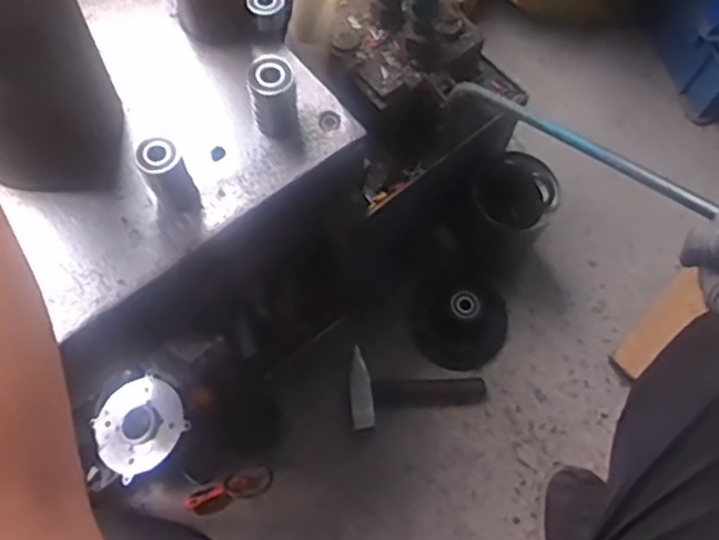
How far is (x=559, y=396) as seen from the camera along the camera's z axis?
1019mm

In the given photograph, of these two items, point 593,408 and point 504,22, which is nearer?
point 593,408

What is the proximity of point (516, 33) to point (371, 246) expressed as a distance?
0.550m

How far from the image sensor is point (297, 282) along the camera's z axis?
959 mm

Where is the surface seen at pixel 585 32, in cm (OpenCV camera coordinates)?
(40.2, -42.2, 125.1)

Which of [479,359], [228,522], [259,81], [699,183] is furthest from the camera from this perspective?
[699,183]

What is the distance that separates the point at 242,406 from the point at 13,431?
0.702 meters

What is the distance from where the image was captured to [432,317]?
1038mm

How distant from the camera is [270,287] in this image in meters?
0.952

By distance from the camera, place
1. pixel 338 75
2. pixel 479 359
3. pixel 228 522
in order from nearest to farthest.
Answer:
1. pixel 338 75
2. pixel 228 522
3. pixel 479 359

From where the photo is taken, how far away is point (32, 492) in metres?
0.236

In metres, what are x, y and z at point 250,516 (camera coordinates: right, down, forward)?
(-0.142, 0.318, 0.909)

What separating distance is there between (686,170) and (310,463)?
80.7cm

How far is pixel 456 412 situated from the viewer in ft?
3.256

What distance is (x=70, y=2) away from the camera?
518 millimetres

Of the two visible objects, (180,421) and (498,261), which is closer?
(180,421)

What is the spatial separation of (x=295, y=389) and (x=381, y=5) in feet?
1.641

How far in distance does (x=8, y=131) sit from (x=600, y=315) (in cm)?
85.4

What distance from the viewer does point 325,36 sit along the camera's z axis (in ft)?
2.400

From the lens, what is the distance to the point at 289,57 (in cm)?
66.9

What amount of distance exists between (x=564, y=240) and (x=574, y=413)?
0.277 m

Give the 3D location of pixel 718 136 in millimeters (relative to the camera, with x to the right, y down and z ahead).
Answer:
(617, -230, 1206)
